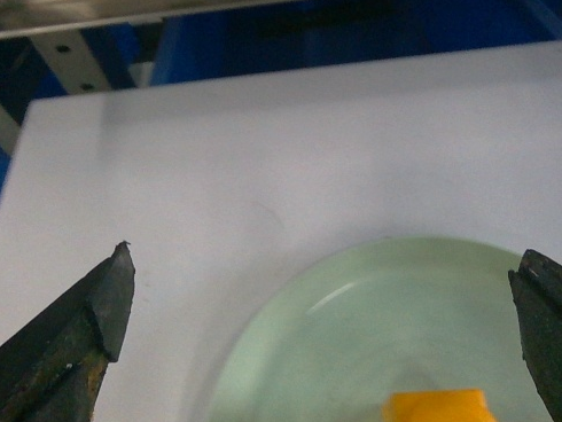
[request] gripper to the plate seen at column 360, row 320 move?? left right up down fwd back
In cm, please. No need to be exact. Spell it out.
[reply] Right: three centimetres; down: nine centimetres; forward: seven centimetres
